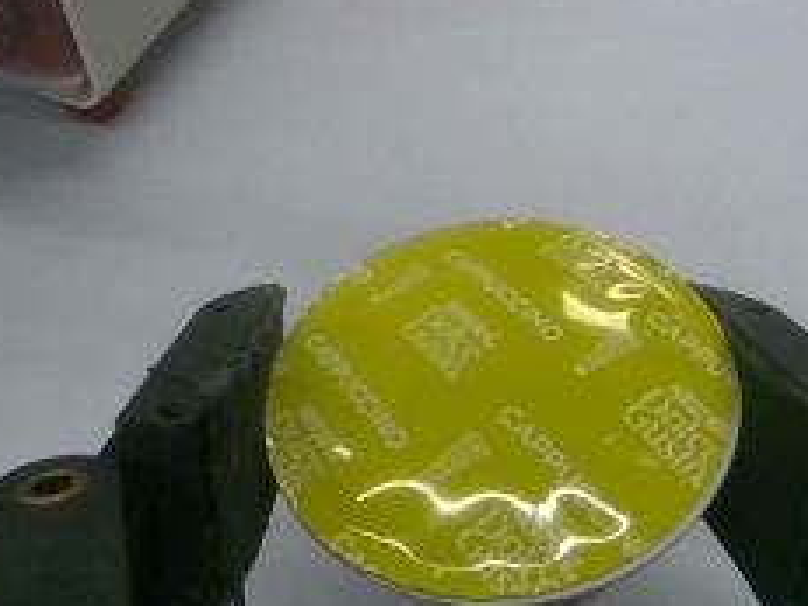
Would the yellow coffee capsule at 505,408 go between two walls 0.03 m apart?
nope
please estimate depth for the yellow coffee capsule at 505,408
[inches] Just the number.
3.1
